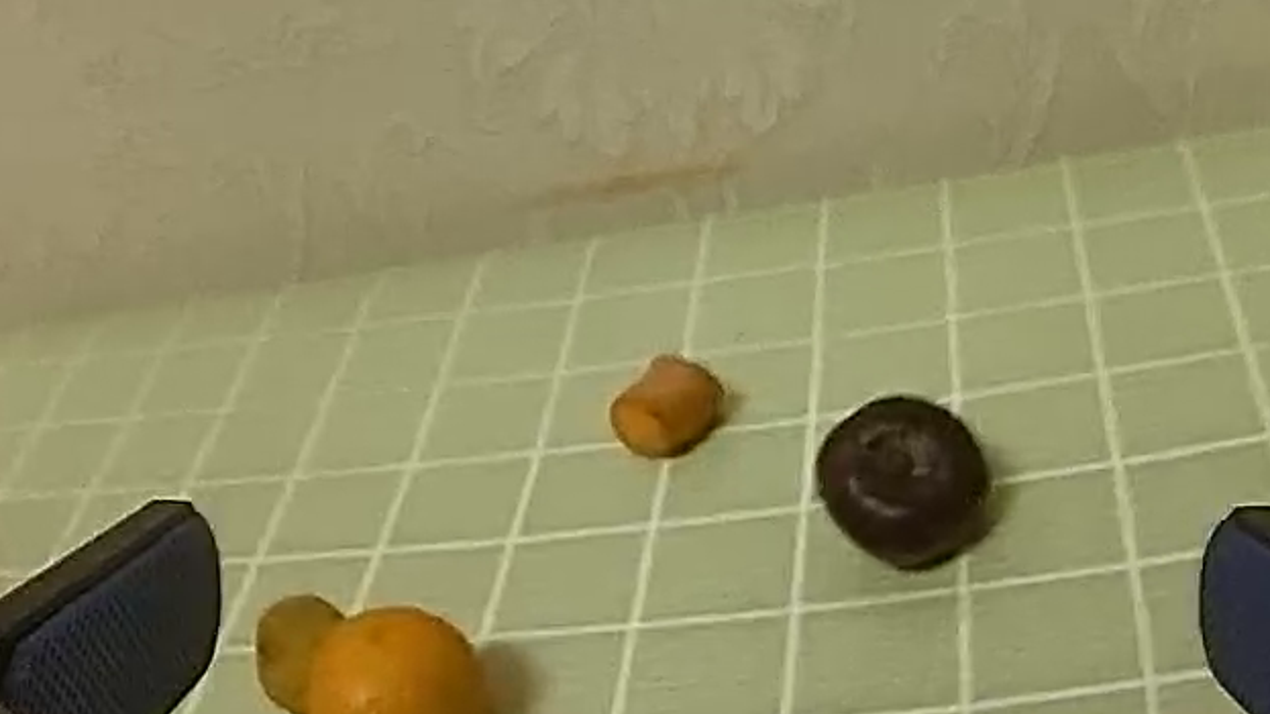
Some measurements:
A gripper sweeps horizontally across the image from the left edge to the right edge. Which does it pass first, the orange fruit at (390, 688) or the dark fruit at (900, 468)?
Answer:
the orange fruit
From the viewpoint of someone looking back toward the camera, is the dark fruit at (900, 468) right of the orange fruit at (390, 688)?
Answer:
no
